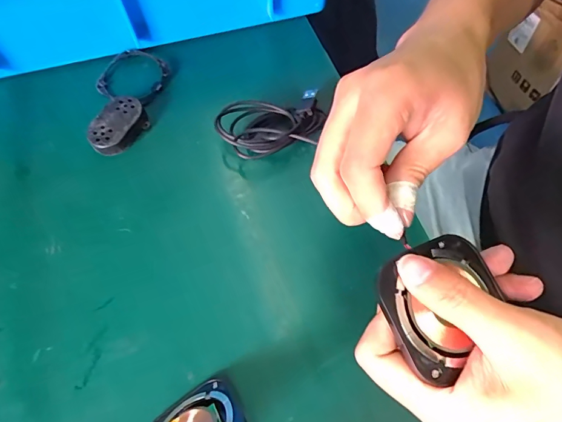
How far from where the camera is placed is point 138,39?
1.233 feet

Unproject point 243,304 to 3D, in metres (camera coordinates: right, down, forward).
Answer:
(-0.027, 0.067, 0.284)

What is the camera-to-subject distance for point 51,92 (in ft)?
1.221

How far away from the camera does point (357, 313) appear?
0.926 ft

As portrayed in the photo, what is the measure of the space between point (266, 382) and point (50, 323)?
0.504 ft

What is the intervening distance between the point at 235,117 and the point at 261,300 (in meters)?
0.154

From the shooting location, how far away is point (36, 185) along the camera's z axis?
0.325 meters

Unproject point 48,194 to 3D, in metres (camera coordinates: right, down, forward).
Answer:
(-0.189, -0.014, 0.321)

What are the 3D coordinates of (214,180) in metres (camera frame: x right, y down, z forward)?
(-0.055, -0.025, 0.329)

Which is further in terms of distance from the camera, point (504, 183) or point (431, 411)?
point (504, 183)

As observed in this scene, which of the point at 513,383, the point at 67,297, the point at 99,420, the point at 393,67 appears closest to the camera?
the point at 513,383

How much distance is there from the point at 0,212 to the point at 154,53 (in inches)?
7.73

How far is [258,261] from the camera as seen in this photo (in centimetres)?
29.6

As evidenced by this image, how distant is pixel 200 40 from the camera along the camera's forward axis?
39.4 cm

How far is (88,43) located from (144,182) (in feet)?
0.496

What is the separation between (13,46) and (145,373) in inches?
11.81

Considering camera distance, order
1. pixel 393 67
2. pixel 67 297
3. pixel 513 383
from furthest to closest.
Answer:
pixel 67 297 → pixel 393 67 → pixel 513 383

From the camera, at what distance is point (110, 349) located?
0.868ft

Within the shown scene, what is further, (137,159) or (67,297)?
(137,159)

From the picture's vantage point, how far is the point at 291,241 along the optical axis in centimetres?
30.3

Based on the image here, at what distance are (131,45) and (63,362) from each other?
11.17 inches

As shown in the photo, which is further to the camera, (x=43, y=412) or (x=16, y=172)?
(x=16, y=172)

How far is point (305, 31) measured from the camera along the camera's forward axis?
0.403 metres
